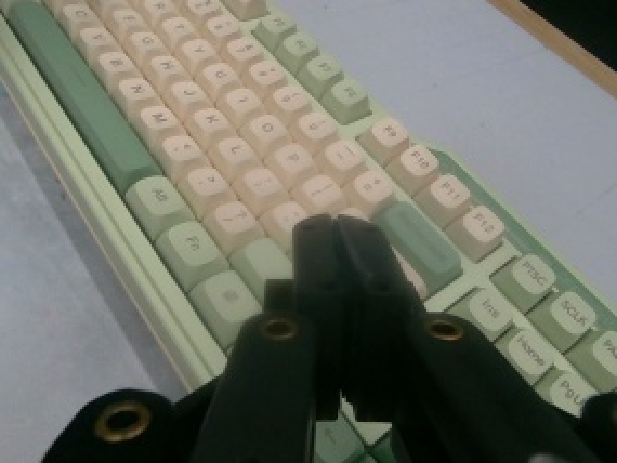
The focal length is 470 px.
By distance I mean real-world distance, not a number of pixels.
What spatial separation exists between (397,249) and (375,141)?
0.053 meters

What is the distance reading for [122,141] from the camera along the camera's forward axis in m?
0.180

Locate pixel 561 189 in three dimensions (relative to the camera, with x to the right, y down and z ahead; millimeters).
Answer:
(152, -25, 286)

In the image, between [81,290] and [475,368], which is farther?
[81,290]

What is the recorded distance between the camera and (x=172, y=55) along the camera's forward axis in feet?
0.735

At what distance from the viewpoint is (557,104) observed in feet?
1.129

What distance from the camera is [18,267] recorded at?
0.167m

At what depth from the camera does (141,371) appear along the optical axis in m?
0.158

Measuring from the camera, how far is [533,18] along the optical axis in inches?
18.60

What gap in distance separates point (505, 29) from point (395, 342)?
1.320 ft

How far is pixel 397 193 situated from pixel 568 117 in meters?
0.212

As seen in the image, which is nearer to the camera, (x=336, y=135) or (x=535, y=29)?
(x=336, y=135)

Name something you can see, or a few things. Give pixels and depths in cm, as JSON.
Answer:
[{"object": "green key", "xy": [418, 243], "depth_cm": 17.9}]

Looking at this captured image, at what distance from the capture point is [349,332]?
0.269 ft

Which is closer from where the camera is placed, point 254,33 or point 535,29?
point 254,33

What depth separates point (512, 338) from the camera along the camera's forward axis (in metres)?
0.165

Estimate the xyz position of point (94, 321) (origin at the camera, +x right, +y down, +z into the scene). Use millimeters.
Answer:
(-76, 32, 163)
